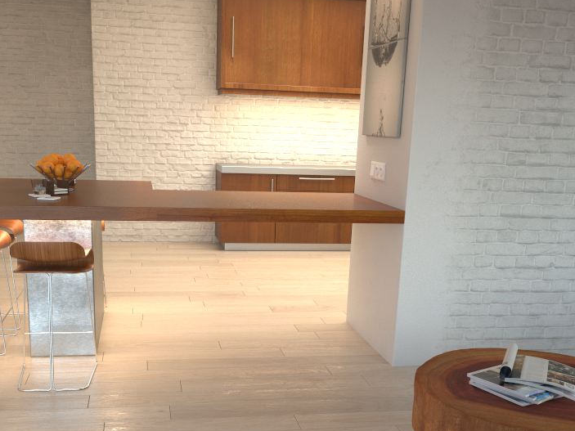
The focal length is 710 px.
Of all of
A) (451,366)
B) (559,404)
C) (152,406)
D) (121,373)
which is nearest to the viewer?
(559,404)

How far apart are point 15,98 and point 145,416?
699 centimetres

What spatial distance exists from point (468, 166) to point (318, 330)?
60.1 inches

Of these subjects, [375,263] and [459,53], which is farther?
[375,263]

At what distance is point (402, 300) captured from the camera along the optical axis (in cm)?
411

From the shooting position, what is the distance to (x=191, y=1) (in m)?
8.01

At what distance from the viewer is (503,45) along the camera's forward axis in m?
4.03

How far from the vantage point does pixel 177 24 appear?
8.01 metres

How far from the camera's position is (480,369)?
279 centimetres

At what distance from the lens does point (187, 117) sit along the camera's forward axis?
814cm

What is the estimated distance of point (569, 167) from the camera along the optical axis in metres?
4.20

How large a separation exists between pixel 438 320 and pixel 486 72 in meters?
1.39

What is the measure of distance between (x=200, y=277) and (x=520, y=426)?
4.45m

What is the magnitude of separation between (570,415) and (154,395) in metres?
2.03

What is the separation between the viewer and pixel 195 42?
8065mm

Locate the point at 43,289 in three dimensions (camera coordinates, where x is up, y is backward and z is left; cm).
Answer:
(-42, -402, 139)

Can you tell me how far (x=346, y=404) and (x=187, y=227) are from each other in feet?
16.6

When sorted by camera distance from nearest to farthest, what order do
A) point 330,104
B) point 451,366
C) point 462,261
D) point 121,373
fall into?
point 451,366 < point 121,373 < point 462,261 < point 330,104

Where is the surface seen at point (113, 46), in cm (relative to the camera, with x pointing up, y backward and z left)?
(178, -790, 186)

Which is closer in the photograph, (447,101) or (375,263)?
(447,101)

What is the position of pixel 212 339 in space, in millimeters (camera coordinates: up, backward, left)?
(-801, -4537, 486)

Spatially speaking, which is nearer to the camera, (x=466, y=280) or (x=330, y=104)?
(x=466, y=280)

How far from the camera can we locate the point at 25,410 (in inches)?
129
